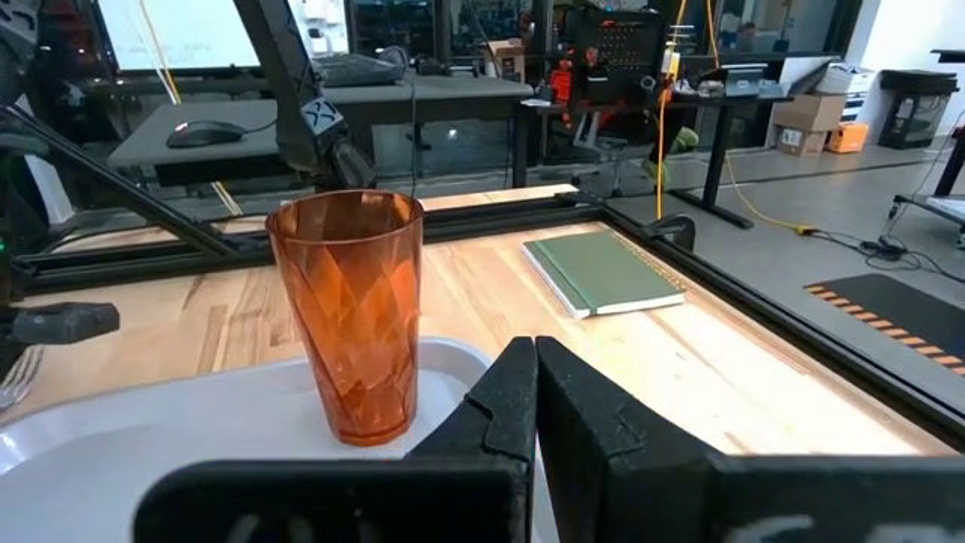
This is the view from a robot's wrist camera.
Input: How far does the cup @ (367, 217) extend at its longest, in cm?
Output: About 16.6 cm.
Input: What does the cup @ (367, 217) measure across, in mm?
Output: About 73 mm.
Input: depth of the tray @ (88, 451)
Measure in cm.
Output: About 32.3 cm.
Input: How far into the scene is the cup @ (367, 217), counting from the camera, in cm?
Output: About 32.7 cm.
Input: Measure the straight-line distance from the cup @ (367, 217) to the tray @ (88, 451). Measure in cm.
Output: About 24.2 cm.
